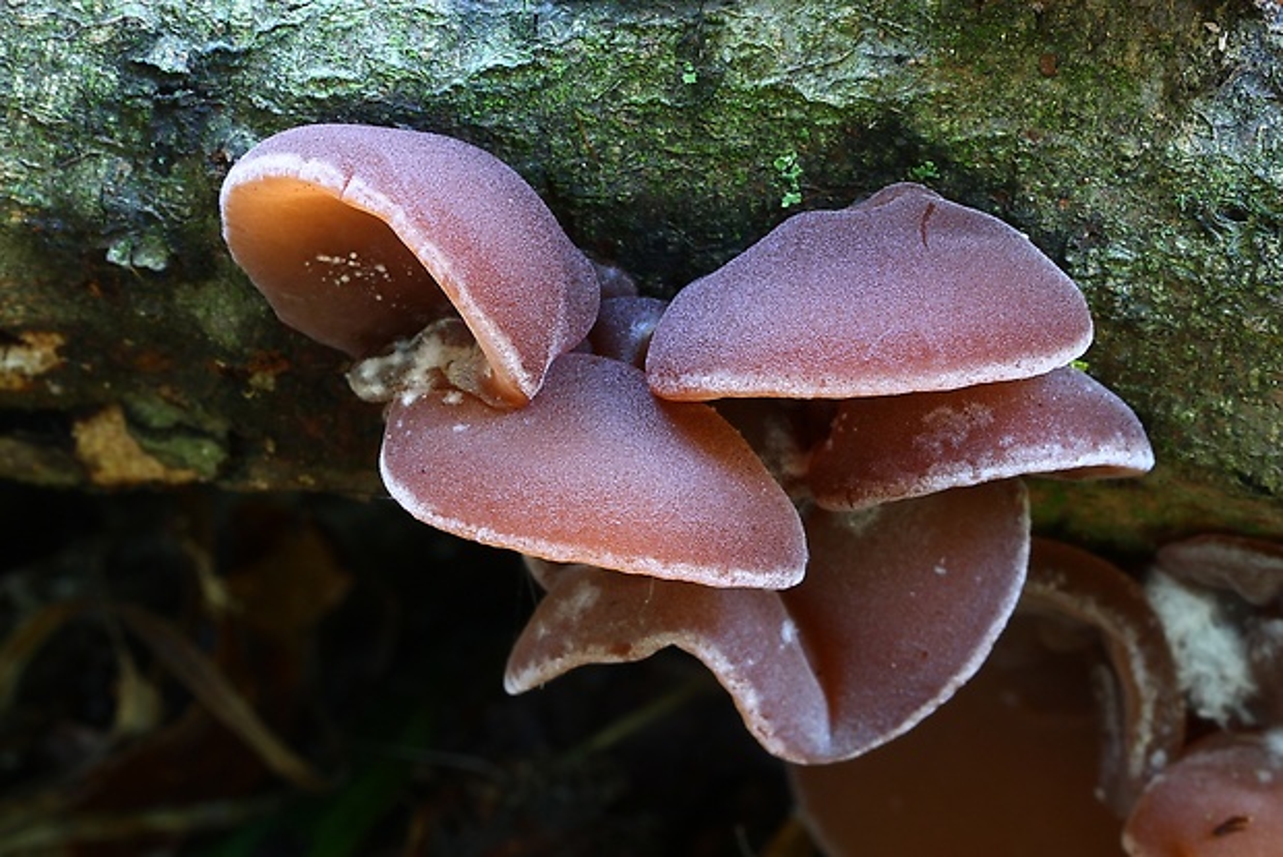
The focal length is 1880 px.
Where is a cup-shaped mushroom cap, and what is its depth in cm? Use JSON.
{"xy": [816, 630], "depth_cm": 18.8}
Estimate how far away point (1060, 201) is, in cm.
17.4
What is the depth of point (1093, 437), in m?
0.167
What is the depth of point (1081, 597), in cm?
20.2
